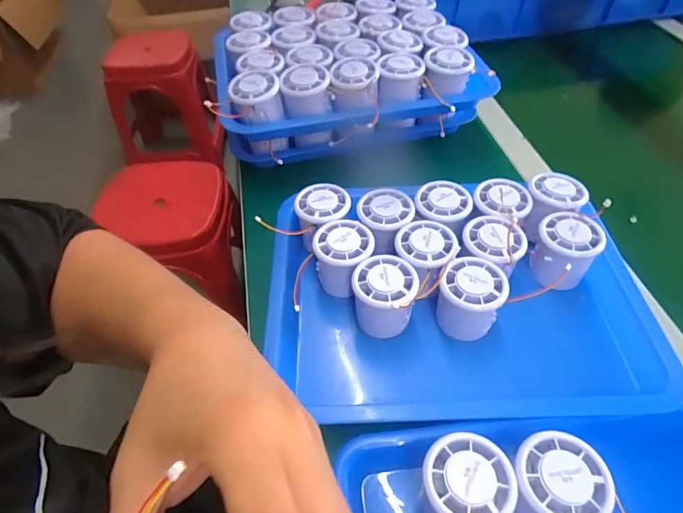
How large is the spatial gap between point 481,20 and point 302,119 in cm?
46.1

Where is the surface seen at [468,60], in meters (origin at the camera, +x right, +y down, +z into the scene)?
(0.145, -0.224, 0.510)

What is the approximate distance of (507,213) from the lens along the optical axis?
0.429 m

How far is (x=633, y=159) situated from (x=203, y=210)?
45.49 inches

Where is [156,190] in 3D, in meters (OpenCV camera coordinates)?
(-0.429, -0.154, 1.036)

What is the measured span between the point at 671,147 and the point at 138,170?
1.345 meters

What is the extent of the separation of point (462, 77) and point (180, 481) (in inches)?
19.13

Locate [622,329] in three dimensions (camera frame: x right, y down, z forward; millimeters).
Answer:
(245, 63, 389)

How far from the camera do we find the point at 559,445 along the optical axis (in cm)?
29.2

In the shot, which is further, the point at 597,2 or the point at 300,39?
the point at 597,2

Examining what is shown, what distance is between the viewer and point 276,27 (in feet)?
1.917

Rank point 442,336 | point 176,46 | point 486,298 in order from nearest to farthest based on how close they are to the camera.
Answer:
point 486,298, point 442,336, point 176,46

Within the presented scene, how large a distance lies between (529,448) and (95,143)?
76.8 cm

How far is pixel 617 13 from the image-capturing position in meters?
0.835

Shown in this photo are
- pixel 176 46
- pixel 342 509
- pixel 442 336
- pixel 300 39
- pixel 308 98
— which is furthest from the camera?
pixel 176 46

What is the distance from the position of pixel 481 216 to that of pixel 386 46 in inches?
10.07

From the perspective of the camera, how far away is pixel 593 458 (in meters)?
0.284

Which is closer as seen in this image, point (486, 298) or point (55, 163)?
point (486, 298)

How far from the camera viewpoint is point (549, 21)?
0.811 meters

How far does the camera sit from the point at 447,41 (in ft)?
1.766

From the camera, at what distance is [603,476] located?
0.909ft

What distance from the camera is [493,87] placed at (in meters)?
0.520
